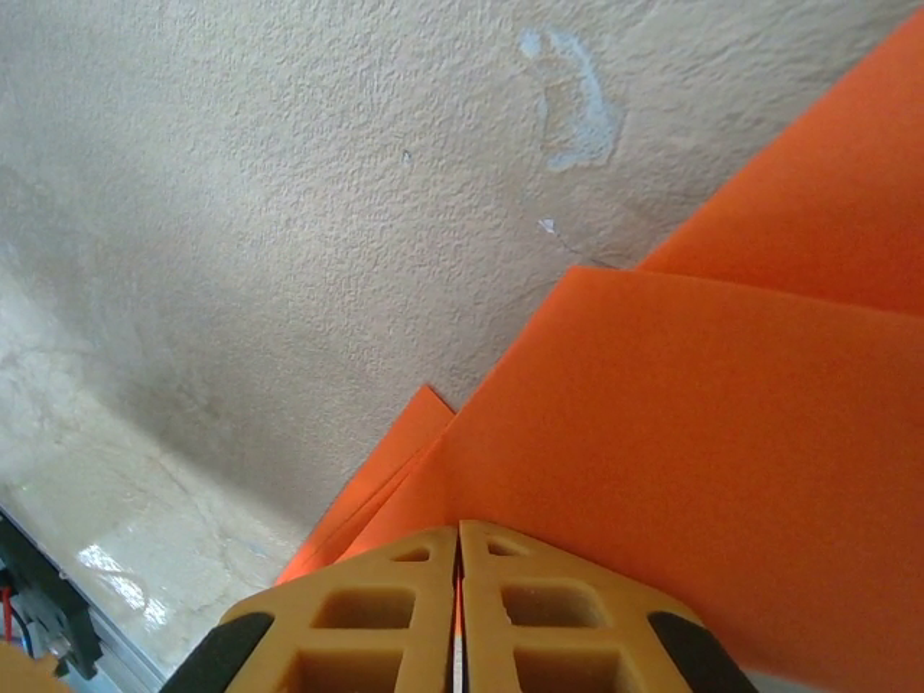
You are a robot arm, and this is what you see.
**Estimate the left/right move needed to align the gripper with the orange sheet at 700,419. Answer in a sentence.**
The horizontal offset in the image from the tool tip to the orange sheet at 700,419 is 2.4 cm right.

